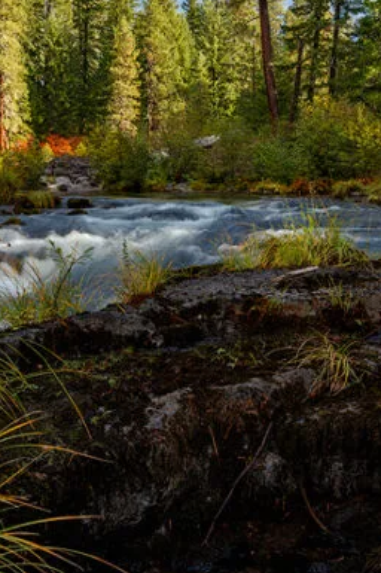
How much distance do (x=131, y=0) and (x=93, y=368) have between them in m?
55.3

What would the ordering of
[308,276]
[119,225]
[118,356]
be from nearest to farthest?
[118,356]
[308,276]
[119,225]

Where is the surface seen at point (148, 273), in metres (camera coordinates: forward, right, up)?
(5.51, -0.35, 0.14)

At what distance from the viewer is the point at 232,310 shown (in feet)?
14.8

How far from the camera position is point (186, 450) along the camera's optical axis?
2902mm

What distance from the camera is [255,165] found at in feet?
71.2

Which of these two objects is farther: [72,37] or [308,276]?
[72,37]

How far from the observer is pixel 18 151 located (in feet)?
72.6

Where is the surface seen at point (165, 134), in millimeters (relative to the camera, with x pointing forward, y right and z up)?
(23976, -897, 5919)

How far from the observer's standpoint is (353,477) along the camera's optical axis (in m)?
2.86

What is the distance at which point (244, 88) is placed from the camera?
142 ft

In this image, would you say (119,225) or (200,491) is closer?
(200,491)

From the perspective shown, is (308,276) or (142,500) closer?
(142,500)

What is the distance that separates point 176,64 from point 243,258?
155ft

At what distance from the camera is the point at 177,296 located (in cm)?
480

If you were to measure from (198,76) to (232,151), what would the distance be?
34447 millimetres

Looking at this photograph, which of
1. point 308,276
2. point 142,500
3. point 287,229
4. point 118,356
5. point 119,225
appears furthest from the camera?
point 119,225

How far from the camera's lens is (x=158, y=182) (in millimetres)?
22882

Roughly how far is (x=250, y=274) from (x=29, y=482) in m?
3.15

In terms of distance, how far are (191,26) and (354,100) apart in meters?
41.7

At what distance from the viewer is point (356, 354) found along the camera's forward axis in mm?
3606

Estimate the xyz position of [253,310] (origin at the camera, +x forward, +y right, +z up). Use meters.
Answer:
(4.42, 0.45, -0.15)

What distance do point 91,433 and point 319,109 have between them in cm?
2026
